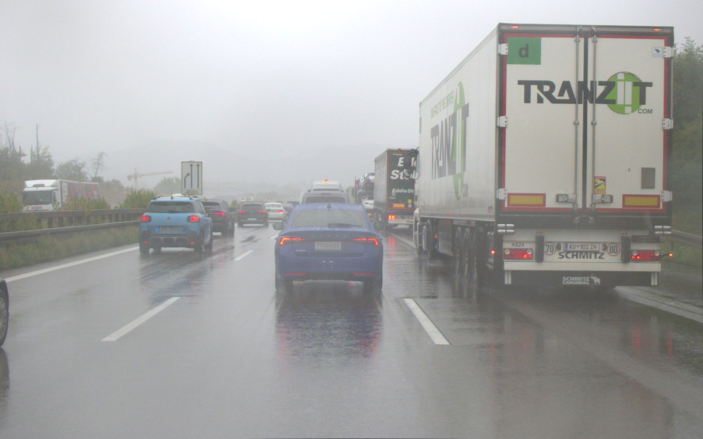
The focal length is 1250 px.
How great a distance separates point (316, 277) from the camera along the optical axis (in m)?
19.3

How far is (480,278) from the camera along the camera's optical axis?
59.5ft

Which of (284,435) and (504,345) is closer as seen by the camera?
(284,435)

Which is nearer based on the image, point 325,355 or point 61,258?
point 325,355

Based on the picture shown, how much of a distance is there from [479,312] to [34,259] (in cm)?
1318

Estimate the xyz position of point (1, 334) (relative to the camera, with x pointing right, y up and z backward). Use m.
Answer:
(-3.41, -1.17, -12.33)

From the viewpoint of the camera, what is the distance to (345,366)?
19.3 meters

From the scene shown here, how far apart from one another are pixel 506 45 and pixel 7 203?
13968mm

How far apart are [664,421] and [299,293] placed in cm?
575

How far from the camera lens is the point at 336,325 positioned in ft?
63.5

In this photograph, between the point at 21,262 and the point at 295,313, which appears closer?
the point at 295,313

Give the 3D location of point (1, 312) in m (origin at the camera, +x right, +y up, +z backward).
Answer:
(-3.41, -0.95, -12.30)

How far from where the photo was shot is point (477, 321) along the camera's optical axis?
18.0 meters

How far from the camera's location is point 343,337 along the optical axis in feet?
63.5

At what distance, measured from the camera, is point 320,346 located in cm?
1935

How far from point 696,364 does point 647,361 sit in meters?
6.37

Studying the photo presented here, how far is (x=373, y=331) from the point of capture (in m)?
19.3

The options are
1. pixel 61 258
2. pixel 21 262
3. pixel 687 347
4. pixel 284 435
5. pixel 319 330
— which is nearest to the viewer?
pixel 284 435

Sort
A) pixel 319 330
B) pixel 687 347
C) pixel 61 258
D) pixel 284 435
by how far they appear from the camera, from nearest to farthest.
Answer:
pixel 284 435 < pixel 687 347 < pixel 319 330 < pixel 61 258

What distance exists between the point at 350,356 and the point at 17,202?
42.0ft

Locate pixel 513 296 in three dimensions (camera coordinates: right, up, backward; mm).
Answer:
(2358, -1157, -18023)

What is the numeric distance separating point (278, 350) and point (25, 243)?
443 inches

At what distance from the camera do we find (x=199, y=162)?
7569 cm
